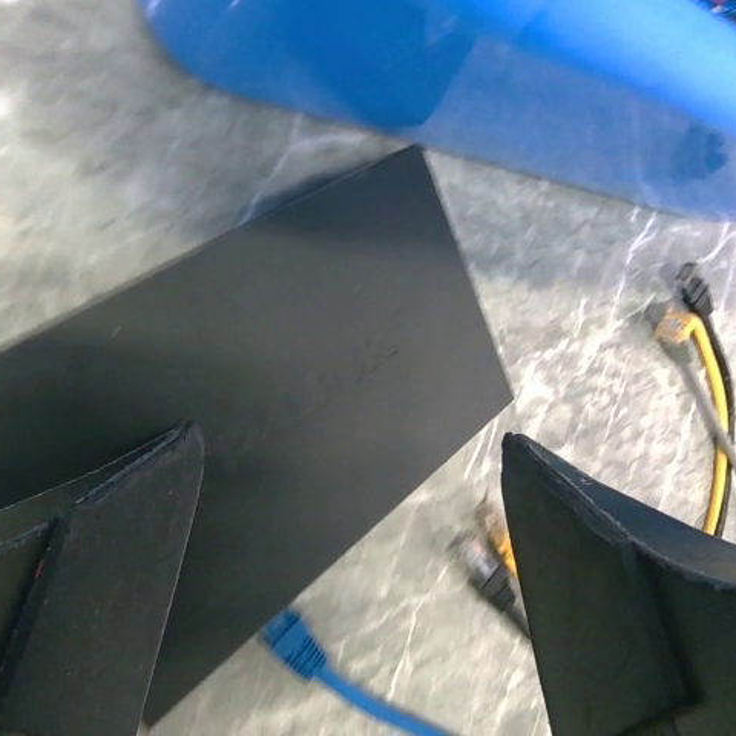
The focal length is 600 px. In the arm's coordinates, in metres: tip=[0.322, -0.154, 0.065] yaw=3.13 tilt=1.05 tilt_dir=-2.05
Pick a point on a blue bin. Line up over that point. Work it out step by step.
Blue bin: pixel (684, 100)
Going straight down, the gripper lands at: (295, 434)
Error right in the picture ≈ 0.018 m
Error up in the picture ≈ 0.065 m
Picture right, in the arm's axes = (cos(yaw), sin(yaw)) = (cos(3.13), sin(3.13)) = (-1.000, 0.012)
Picture up, in the arm's axes = (-sin(yaw), cos(yaw)) = (-0.012, -1.000)
Move = error right · picture right + error up · picture up = 0.018 · (-1.000, 0.012) + 0.065 · (-0.012, -1.000) = (-0.019, -0.065) m
Goal = tip + move = (0.322, -0.154) + (-0.019, -0.065) = (0.303, -0.219) m
Distance to move = √((-0.019)² + (-0.065)²) = 0.068 m
Already lined up (within 0.02 m)? 0.068 ≥ 0.02, so no
